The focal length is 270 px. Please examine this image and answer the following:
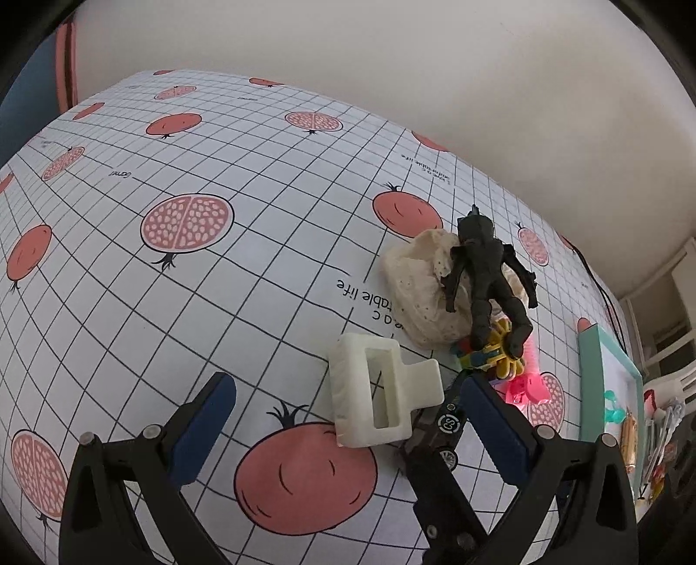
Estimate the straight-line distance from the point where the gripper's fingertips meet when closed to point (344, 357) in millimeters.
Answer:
21

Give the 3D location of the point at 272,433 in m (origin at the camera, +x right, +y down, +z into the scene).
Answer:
(-0.035, 0.064, 0.112)

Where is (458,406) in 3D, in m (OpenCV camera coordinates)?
(0.054, 0.052, 0.114)

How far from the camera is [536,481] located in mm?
42

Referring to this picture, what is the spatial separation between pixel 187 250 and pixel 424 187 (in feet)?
0.75

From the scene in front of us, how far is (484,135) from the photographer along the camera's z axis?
350mm

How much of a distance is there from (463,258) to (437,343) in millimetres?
54

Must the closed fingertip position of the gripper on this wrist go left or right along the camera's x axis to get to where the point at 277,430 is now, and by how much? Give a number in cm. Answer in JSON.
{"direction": "left", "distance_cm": 3.3}

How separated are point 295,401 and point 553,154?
52.6cm

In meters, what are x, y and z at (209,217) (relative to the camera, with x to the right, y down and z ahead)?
(-0.095, -0.056, 0.161)

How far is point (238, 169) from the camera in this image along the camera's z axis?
192mm

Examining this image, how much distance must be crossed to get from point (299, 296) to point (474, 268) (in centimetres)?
10.3

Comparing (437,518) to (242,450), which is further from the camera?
(242,450)

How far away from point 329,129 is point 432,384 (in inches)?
11.36

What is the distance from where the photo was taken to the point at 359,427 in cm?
9.8

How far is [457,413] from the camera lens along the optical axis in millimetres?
112

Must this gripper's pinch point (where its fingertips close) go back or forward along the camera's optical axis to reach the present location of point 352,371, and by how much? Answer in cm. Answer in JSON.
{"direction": "back", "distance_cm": 2.2}

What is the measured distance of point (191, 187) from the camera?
0.556 ft

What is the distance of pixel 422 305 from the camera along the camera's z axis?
150mm

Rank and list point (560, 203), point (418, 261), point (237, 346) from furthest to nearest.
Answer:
point (560, 203) → point (418, 261) → point (237, 346)

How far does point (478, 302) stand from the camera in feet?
0.41

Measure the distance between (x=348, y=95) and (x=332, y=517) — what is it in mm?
543

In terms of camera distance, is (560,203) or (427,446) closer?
(427,446)

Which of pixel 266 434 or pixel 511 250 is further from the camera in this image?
pixel 511 250

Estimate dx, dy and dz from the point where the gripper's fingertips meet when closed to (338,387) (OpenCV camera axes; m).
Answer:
(-0.004, 0.005, -0.016)

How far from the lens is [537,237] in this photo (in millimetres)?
300

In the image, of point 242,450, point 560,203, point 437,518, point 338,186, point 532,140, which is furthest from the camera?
point 560,203
